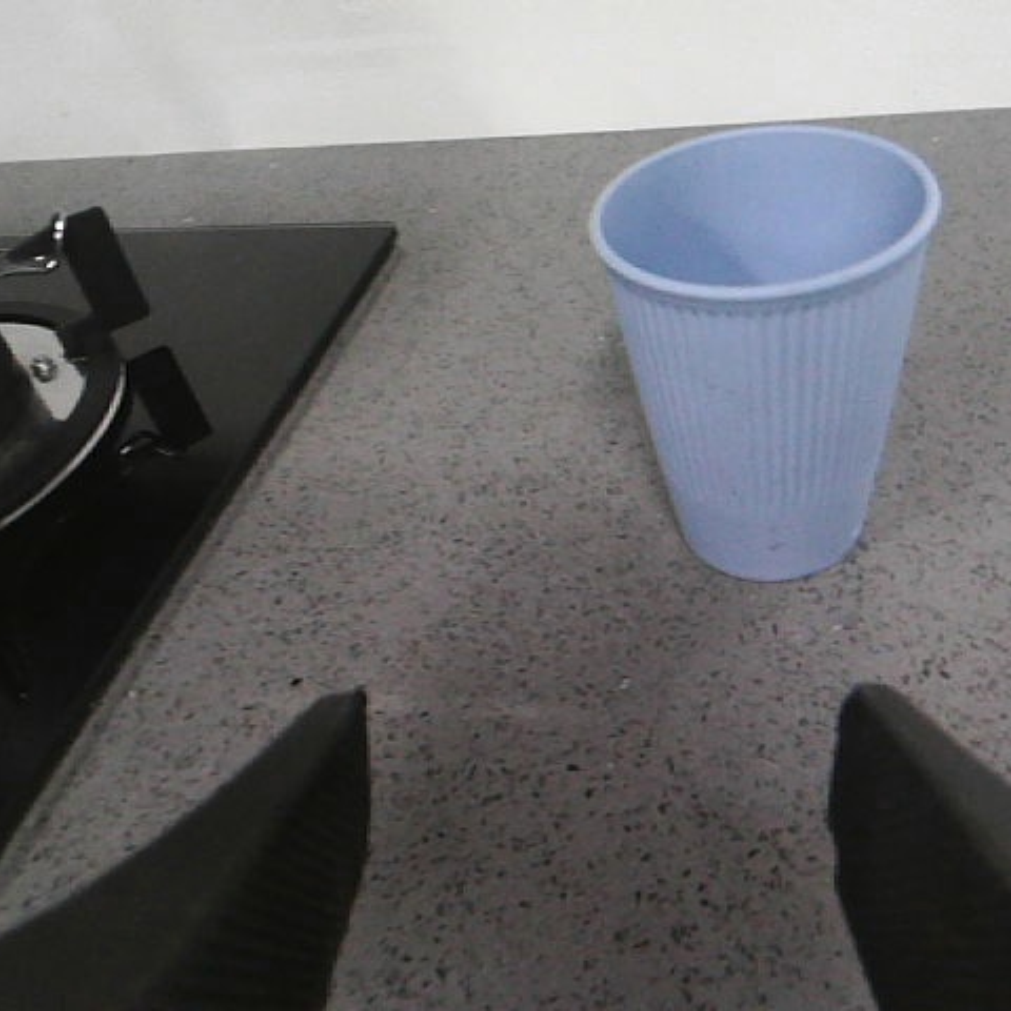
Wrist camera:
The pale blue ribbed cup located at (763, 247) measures 6.9cm across.
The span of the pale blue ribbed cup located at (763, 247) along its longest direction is 11.6cm.
